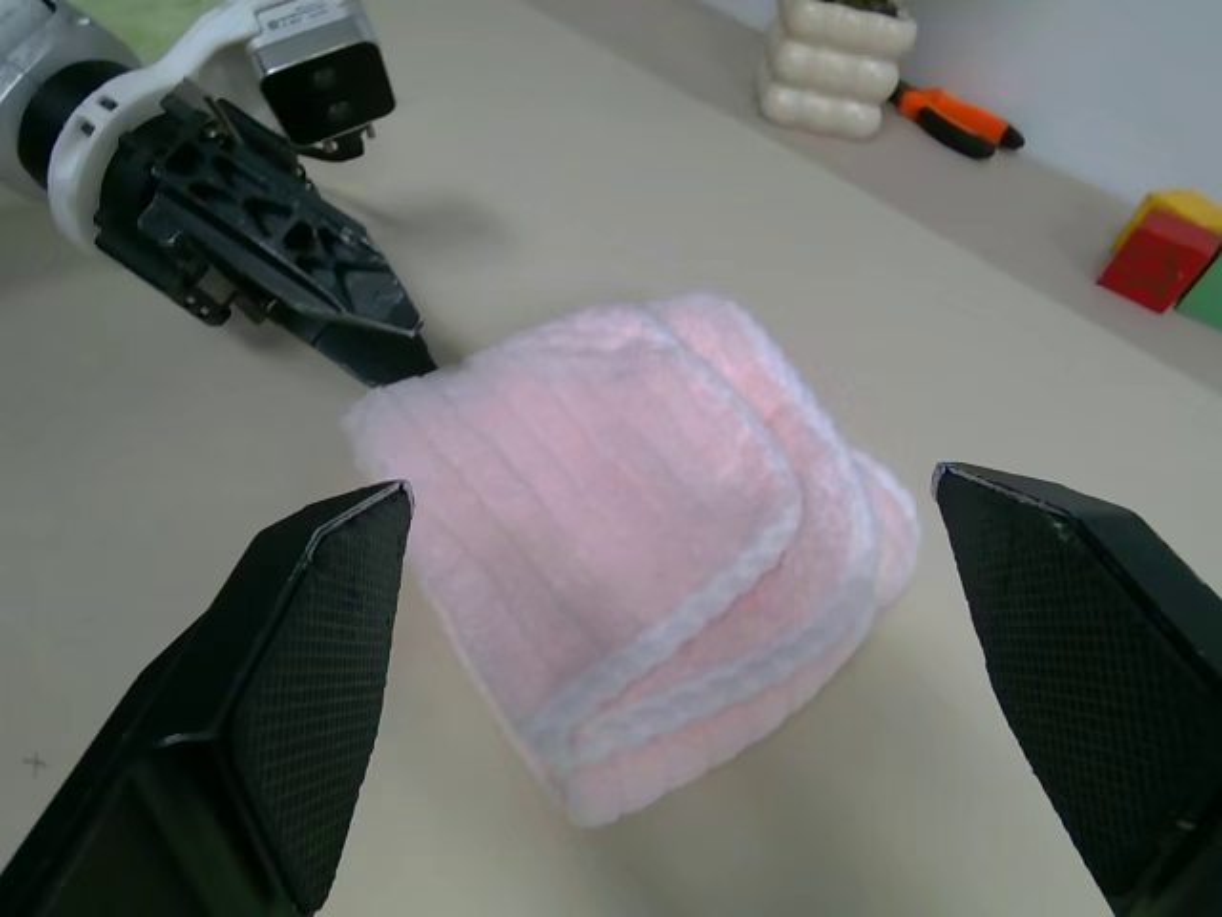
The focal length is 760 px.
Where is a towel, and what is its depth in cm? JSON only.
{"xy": [655, 549], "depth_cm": 20.4}
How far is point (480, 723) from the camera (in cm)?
19.1
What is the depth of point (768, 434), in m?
0.22
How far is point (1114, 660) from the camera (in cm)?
6.7
